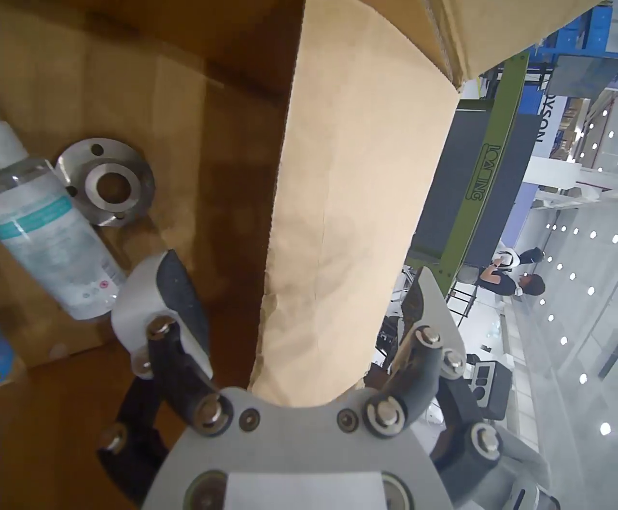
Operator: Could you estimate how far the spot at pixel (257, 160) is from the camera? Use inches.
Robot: ~9.1 in.
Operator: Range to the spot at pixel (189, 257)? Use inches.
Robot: ~8.4 in.
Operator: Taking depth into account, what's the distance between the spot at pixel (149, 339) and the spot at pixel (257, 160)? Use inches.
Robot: ~7.8 in.
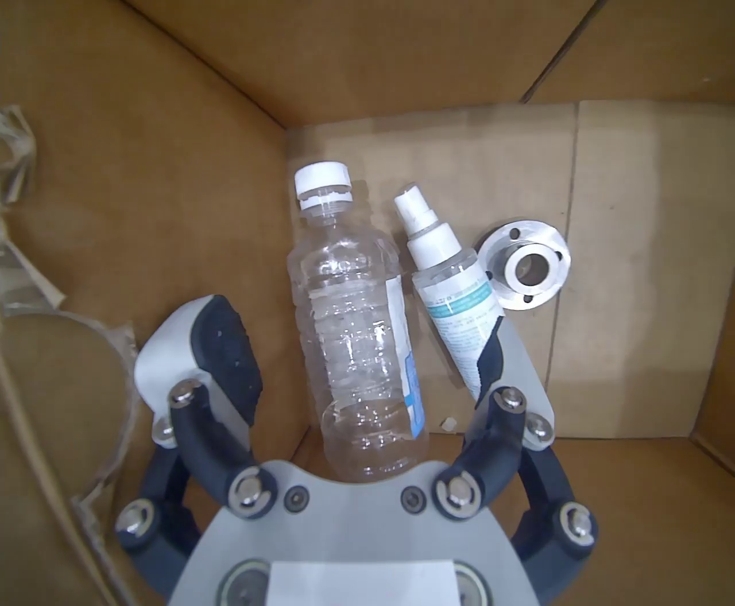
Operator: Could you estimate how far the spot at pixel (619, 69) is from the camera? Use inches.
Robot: ~4.9 in.
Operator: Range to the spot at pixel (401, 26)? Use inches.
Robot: ~4.0 in.
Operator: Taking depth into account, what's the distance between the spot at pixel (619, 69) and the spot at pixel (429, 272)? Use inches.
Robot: ~5.7 in.
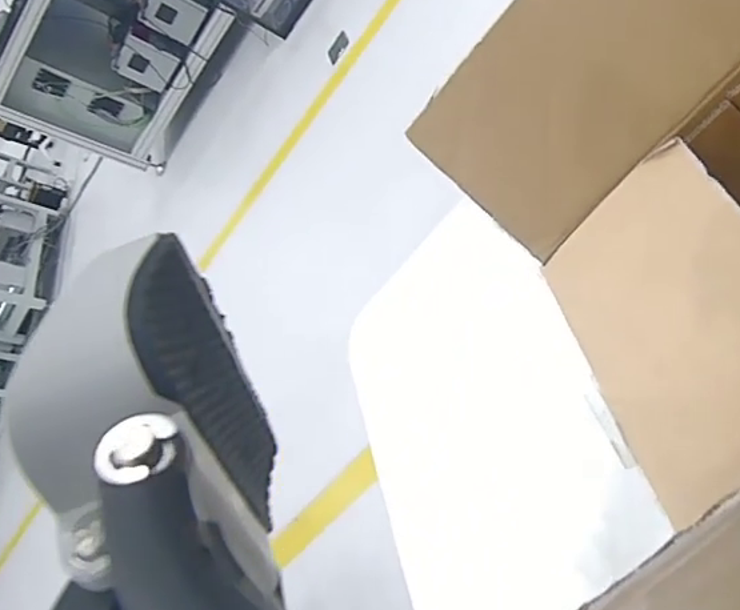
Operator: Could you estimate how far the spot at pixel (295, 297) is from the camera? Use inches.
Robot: ~89.2 in.
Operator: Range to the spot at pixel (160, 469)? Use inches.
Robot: ~3.4 in.
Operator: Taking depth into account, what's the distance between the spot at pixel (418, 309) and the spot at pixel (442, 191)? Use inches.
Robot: ~42.5 in.
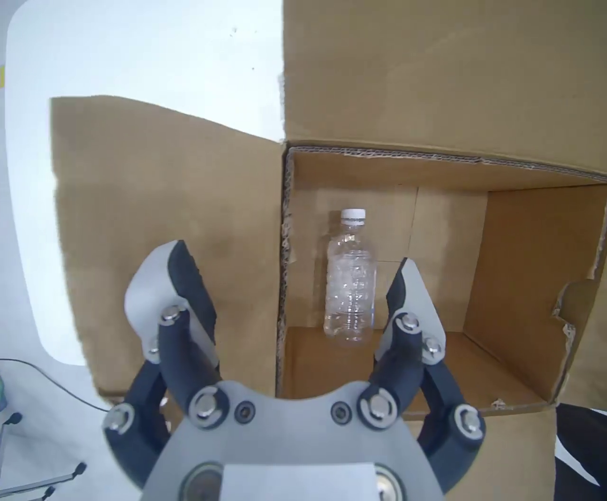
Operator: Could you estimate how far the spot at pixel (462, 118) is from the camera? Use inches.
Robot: ~5.5 in.
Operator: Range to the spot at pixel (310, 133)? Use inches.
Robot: ~6.2 in.
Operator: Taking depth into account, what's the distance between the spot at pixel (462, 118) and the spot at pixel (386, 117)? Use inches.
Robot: ~2.0 in.
